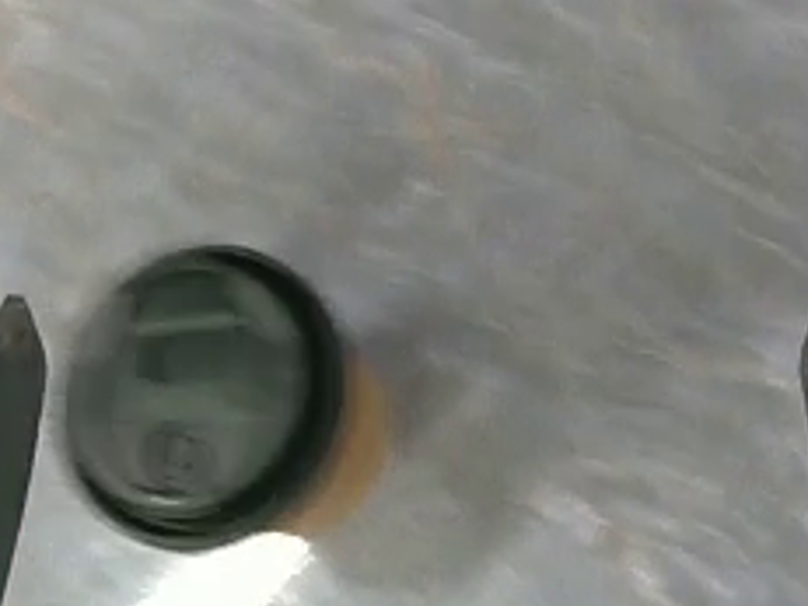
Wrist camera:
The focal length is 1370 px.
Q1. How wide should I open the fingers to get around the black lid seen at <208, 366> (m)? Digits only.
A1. 0.078

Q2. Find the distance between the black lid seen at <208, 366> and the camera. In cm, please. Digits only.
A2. 38.5

